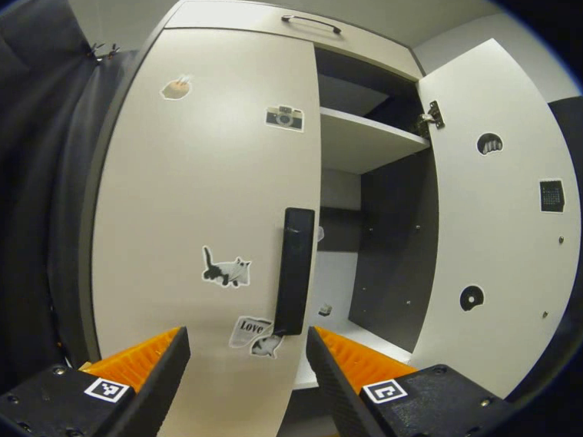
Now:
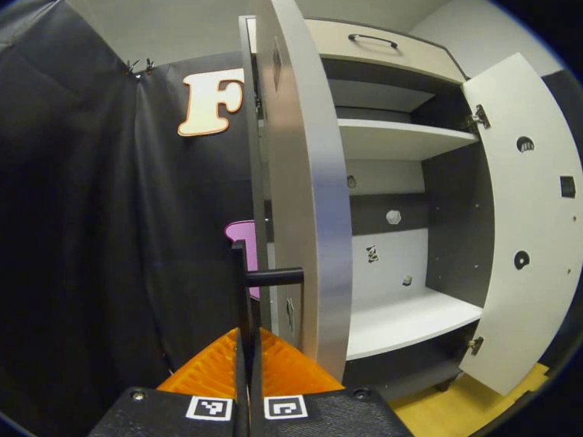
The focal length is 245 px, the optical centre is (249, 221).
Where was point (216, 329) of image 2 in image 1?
hidden
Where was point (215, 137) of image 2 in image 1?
hidden
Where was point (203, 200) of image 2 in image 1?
hidden
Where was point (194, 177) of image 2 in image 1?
hidden
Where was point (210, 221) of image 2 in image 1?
hidden
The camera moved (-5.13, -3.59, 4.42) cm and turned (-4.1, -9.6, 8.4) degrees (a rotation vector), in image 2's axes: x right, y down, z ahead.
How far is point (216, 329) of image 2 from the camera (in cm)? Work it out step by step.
Same point in image 1: hidden, so can't triangulate
Depth ≈ 38.5 cm
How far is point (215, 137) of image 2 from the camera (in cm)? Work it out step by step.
Same point in image 1: hidden, so can't triangulate
Depth ≈ 37.4 cm
